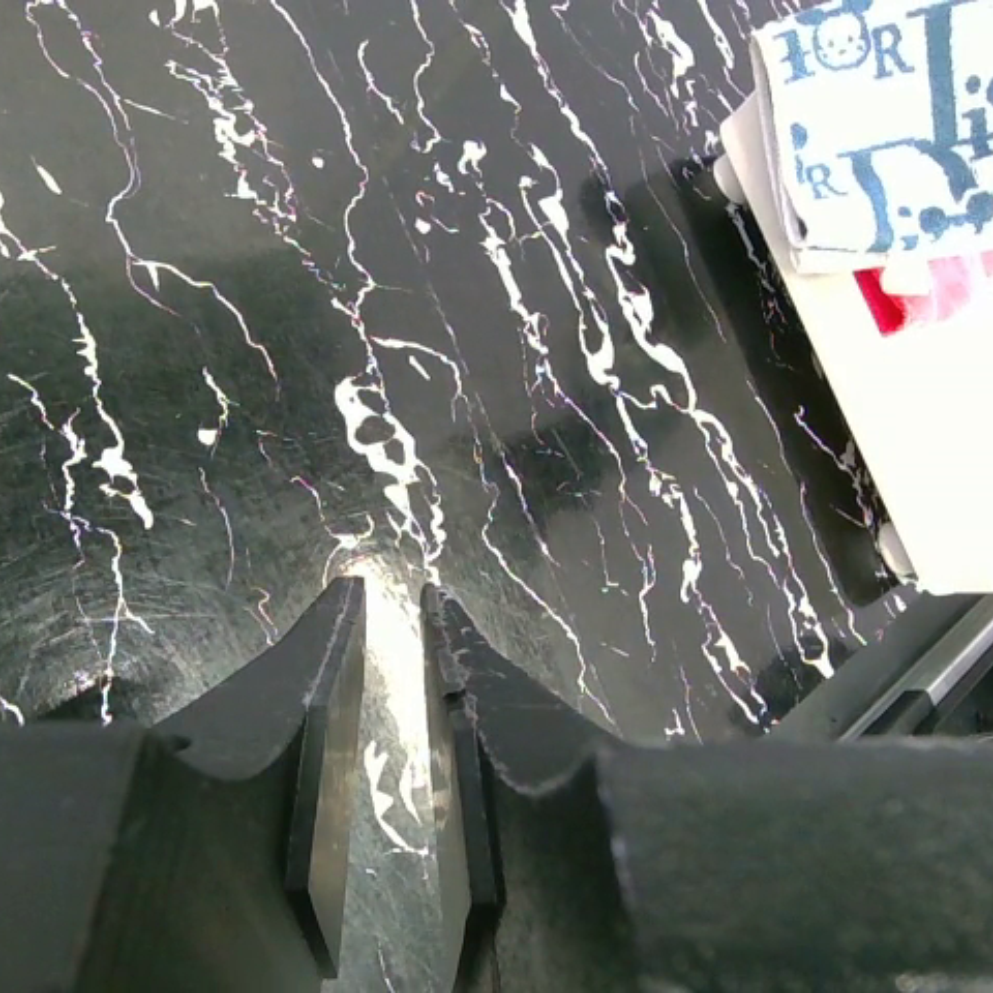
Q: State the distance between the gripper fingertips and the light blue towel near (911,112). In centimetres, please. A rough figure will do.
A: 38 centimeters
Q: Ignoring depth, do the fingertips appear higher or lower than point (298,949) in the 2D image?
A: higher
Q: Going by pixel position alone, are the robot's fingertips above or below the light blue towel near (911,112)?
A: below
